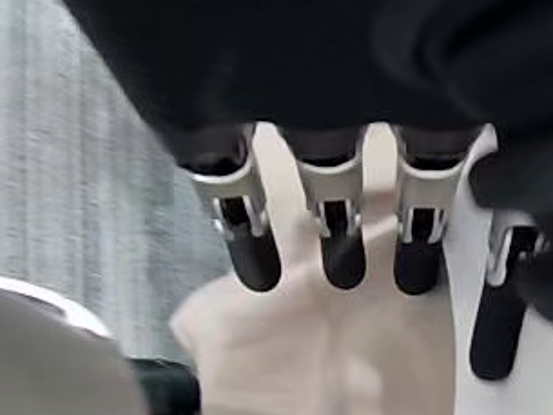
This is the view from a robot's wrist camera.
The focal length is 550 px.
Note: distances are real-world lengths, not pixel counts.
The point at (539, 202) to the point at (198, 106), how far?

Approx. 58 mm

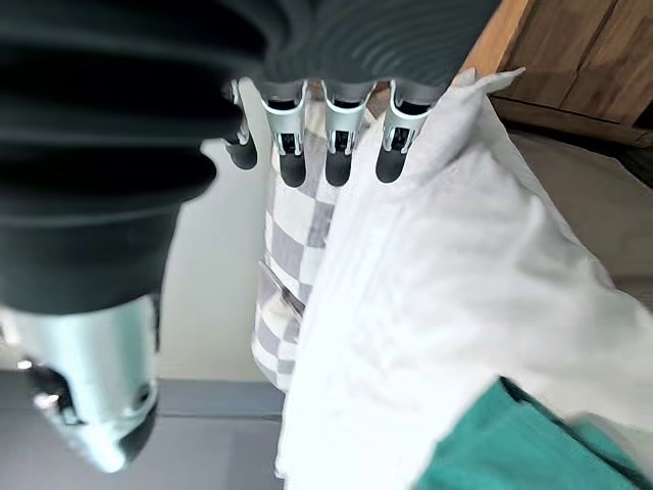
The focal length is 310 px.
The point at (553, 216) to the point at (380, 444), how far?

Approx. 369 mm

